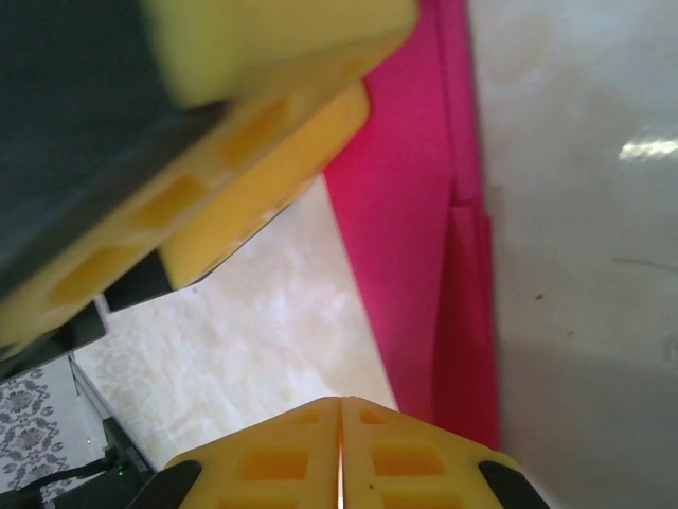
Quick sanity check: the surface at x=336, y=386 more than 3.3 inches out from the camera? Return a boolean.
true

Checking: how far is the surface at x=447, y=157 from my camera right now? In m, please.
0.080

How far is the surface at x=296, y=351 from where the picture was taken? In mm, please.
139

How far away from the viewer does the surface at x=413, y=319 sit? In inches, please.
3.8

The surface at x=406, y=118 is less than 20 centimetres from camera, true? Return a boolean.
true

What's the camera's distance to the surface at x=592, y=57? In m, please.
0.061

